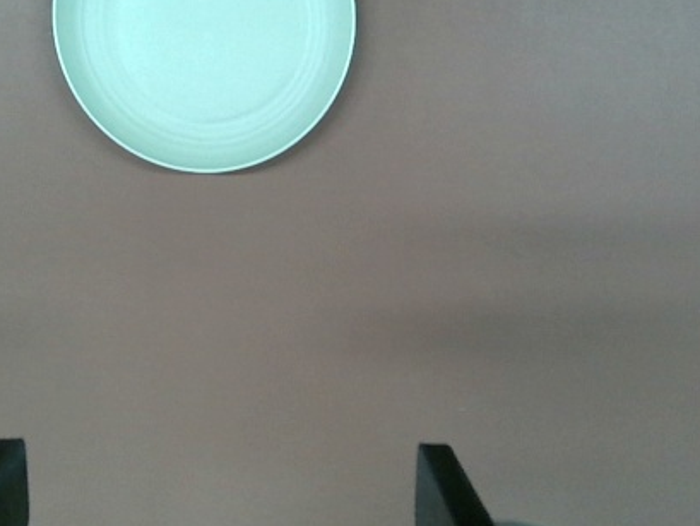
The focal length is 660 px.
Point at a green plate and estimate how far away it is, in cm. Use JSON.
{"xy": [204, 16], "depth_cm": 51.0}
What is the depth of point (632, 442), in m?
0.582
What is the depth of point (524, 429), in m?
0.580
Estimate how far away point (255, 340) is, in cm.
56.6
